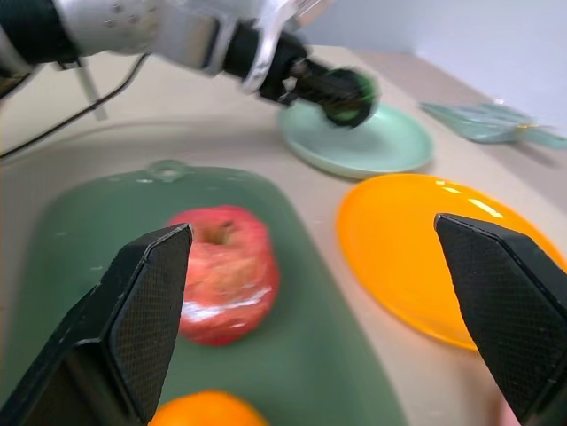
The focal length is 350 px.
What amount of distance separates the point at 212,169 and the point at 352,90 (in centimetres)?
16.1

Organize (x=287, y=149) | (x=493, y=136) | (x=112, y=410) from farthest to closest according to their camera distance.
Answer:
(x=493, y=136) → (x=287, y=149) → (x=112, y=410)

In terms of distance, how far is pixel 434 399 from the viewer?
210mm

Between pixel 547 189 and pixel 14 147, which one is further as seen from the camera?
pixel 547 189

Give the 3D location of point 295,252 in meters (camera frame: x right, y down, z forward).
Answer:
(0.013, 0.032, 0.285)

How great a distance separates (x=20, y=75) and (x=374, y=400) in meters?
0.337

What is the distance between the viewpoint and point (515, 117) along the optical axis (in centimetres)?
55.6

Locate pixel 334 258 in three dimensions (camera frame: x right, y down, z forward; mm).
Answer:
(45, 38, 288)

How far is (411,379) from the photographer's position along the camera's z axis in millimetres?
218

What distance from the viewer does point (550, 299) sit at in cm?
6.1

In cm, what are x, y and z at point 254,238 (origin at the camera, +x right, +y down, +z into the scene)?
(-1.4, 1.4, 19.7)

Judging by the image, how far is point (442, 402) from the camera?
21.0 cm

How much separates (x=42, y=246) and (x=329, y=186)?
256 millimetres

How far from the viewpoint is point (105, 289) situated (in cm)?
6.4

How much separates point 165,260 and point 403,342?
20.8cm

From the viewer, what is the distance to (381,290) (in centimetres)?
26.3

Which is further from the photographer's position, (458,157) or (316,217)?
(458,157)

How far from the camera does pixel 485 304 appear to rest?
0.077 metres

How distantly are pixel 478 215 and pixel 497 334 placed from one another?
1.044 ft

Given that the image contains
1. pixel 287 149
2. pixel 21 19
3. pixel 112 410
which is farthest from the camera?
pixel 287 149

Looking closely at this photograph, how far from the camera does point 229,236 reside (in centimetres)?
19.7

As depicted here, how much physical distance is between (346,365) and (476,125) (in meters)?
0.451

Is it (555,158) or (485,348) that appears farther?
(555,158)
